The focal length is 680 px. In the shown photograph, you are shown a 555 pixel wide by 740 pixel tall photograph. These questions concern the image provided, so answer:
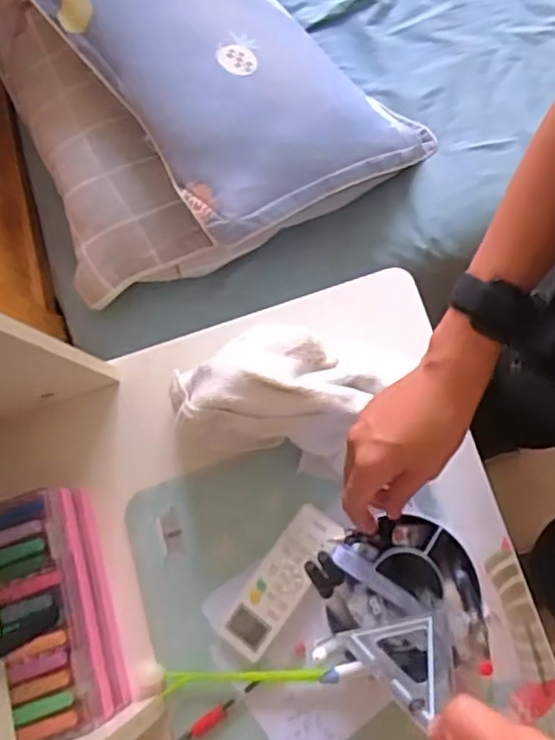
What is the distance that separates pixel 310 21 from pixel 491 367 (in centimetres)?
89.1

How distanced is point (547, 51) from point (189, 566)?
92.5 cm

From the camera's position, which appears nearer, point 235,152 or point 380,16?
point 235,152

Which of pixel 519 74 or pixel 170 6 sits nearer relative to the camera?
pixel 170 6

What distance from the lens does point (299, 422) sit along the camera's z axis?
0.612m

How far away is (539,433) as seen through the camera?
0.843 metres

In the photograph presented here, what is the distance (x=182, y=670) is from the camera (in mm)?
647

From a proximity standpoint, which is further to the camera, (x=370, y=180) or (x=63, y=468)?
(x=370, y=180)

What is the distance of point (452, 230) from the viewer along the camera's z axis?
37.88 inches

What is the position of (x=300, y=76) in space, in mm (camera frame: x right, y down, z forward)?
(33, -410, 914)

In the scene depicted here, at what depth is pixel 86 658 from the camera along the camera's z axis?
598mm

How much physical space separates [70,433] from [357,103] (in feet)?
1.997

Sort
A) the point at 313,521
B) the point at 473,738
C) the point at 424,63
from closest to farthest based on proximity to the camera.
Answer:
the point at 473,738
the point at 313,521
the point at 424,63

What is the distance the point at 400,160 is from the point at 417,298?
35.9 cm

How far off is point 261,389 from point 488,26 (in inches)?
32.75

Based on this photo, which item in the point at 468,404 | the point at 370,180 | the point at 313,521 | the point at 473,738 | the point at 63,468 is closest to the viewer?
the point at 473,738

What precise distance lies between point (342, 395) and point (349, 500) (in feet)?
0.459

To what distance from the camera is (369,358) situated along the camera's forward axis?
0.676m

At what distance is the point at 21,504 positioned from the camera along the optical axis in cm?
64.0

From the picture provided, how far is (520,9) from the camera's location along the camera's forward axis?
1.041 metres

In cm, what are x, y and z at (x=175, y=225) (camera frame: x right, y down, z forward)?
(-12.8, -19.0, 89.2)

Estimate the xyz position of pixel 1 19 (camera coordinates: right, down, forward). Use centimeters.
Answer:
(-41.8, -54.1, 106.4)

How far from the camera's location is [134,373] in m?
0.720
